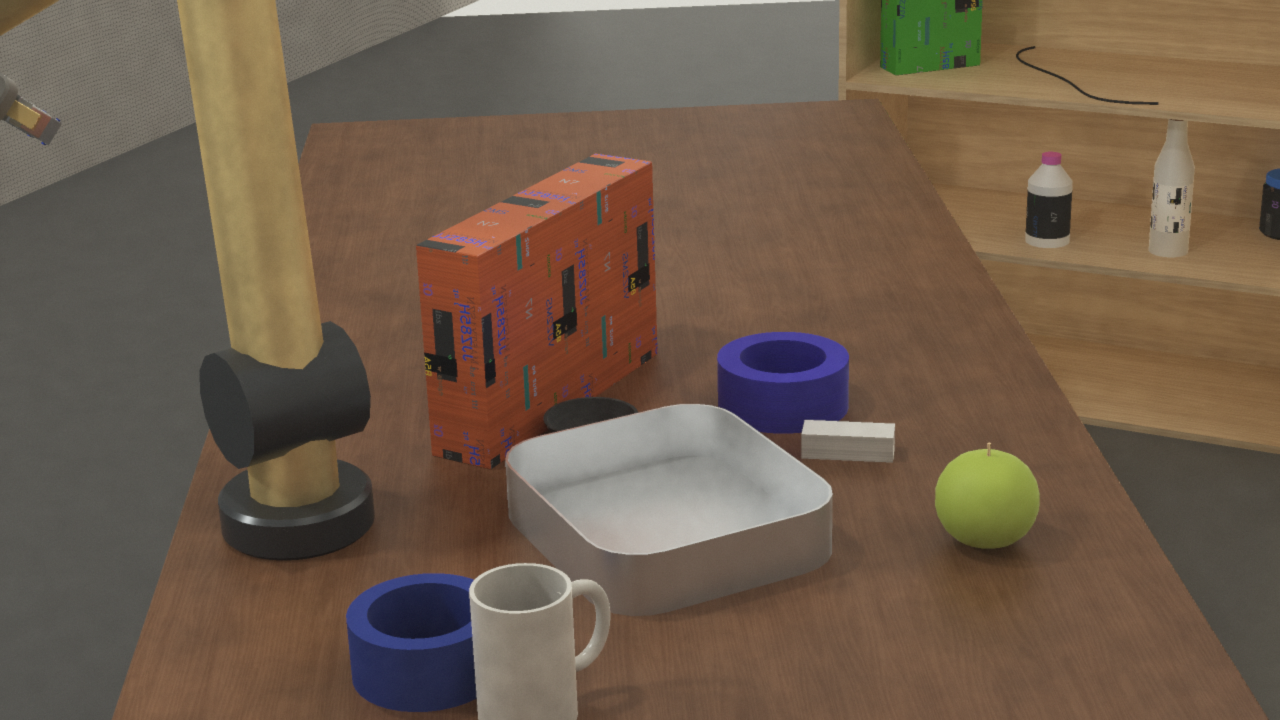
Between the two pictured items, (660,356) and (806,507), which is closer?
(806,507)

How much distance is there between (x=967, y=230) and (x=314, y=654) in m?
2.05

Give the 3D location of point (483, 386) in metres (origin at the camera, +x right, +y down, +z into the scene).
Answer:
(-0.129, 0.022, 1.660)

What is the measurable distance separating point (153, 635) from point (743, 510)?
463 millimetres

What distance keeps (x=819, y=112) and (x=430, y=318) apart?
1117 mm

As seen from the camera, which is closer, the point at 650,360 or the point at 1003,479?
the point at 1003,479

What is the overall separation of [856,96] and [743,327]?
1.34 m

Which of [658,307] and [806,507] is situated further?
[658,307]

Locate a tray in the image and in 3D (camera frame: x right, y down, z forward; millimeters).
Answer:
(667, 505), at (22, 116, 1612)

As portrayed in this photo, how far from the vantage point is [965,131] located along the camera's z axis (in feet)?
11.32

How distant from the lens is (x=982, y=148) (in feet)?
11.31

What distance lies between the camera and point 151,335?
3680mm

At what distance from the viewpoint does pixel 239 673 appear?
1.40 m

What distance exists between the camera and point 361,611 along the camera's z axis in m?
1.38

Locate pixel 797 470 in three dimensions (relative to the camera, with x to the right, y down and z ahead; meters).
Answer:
(0.123, 0.086, 1.573)

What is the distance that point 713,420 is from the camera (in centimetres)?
167.6

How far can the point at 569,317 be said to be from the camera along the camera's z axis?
1757mm

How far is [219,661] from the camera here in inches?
55.76
